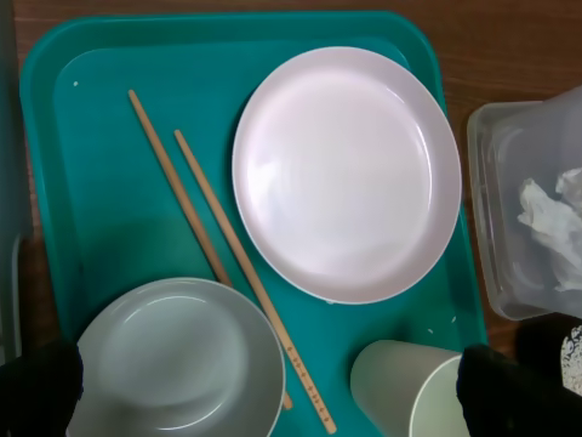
Distance between the surface at [209, 403] and the surface at [264, 415] please
(Unit: inches) Number only. -> 1.8
Roughly how far is the surface at [32, 200] from the surface at [218, 344] in the actual scene, in inches? Number only. -> 5.8
What's the distance to the surface at [479, 302] from the camera position, in inches? Number only. -> 13.0
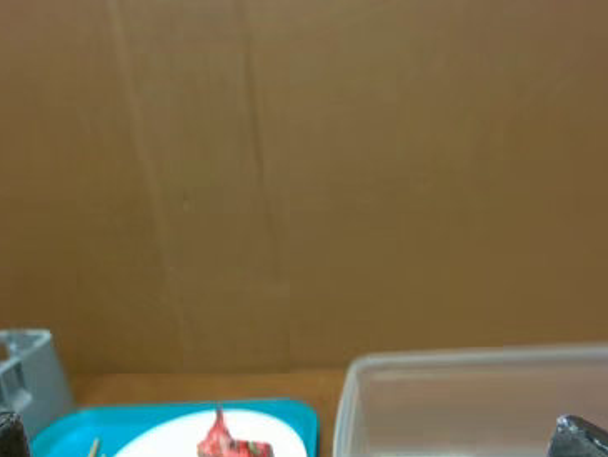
Distance between the surface at [254, 387] and the surface at [269, 279] please
(Unit: inches) Number only. -> 5.2
Roughly how far is the surface at [577, 42] from the surface at [242, 381] in the actual scene, in inches? Number only. -> 20.5
What's the distance to the surface at [313, 52] from the camera position, in inches? Number only. -> 22.6
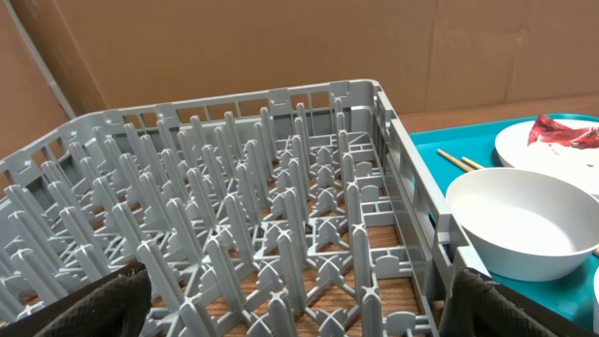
Distance between the surface at [456, 213] and the surface at [197, 73] please
(Unit: inches) Number only. -> 20.0
Roughly how far is the surface at [426, 247] from the surface at [534, 30] in the actual scene, in inches? Number only. -> 19.4
What's the distance to the surface at [534, 30] from the camera position, in inches? Number only. -> 20.1
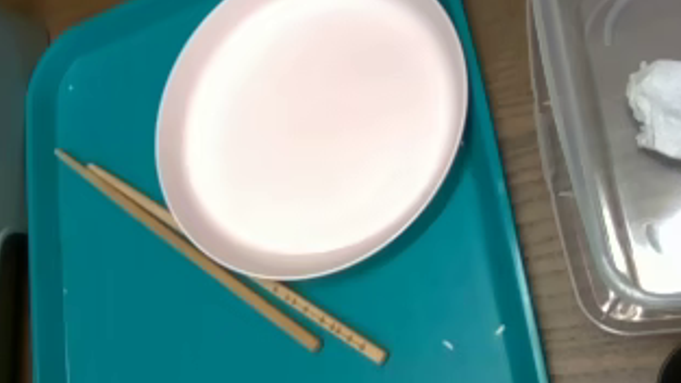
Distance between the surface at [207, 75] and the surface at [651, 75] please
(Unit: inches) Number only. -> 9.6
Roughly how far is the surface at [442, 242] from the surface at [53, 316] in the actual scene, in inches? Number only. -> 10.1
What's the distance to the surface at [192, 297] from the camera position, in inches? Number only. -> 16.2
